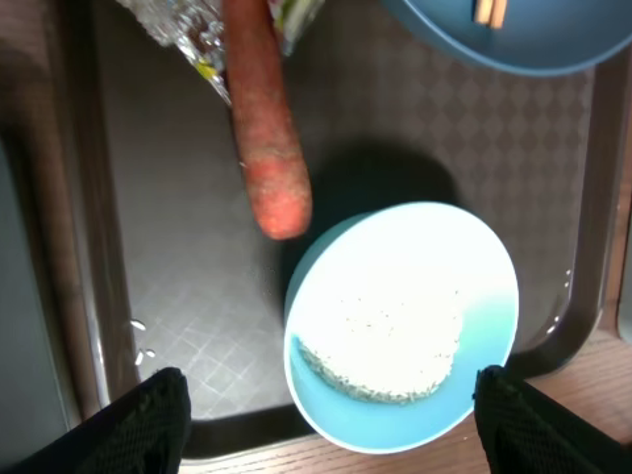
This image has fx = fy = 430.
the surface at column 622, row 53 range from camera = 25 cm
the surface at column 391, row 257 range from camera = 22 cm
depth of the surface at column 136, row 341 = 20 cm
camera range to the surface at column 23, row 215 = 17 cm
